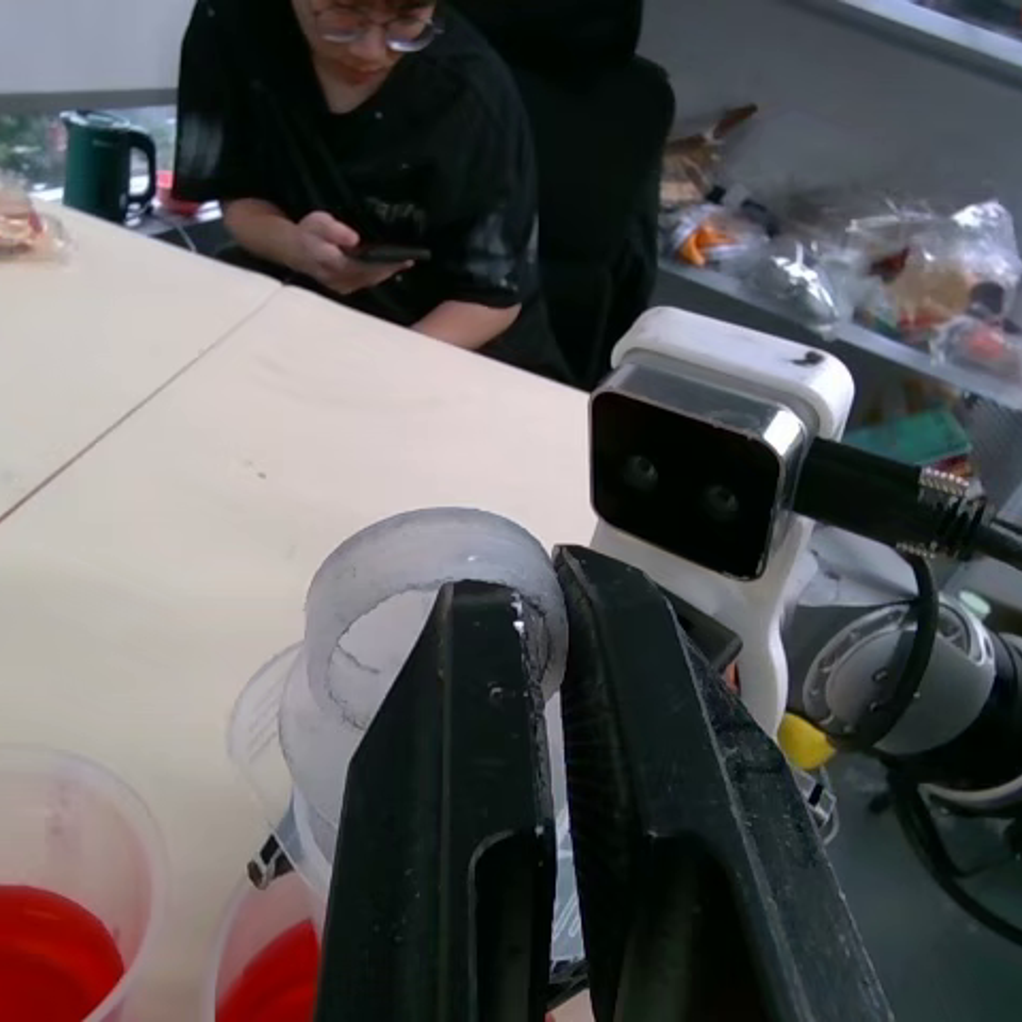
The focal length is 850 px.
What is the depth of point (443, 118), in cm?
94.9
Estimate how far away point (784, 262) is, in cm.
142.1
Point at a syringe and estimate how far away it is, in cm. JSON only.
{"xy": [322, 778], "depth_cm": 11.3}
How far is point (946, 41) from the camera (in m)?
1.24
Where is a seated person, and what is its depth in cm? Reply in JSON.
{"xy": [392, 150], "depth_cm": 96.1}
